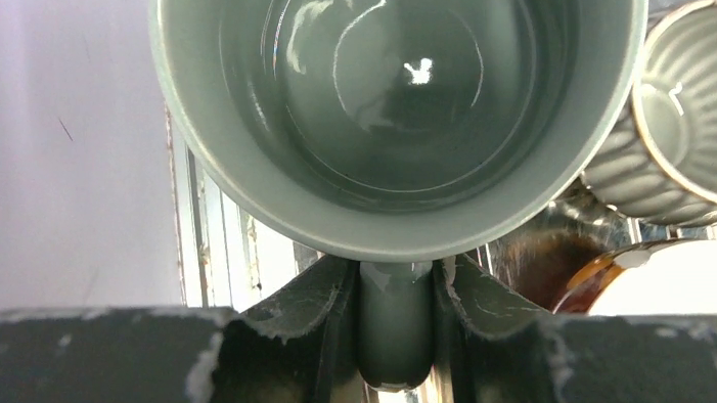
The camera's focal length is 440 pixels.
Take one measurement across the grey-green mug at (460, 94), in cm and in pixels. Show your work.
Actual span ≈ 8.7 cm
Opposite edges: (164, 94), (626, 94)
Span in the image = 626 - 164 = 462 px
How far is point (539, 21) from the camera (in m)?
0.115
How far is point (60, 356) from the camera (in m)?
0.032
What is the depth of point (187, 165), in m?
0.289
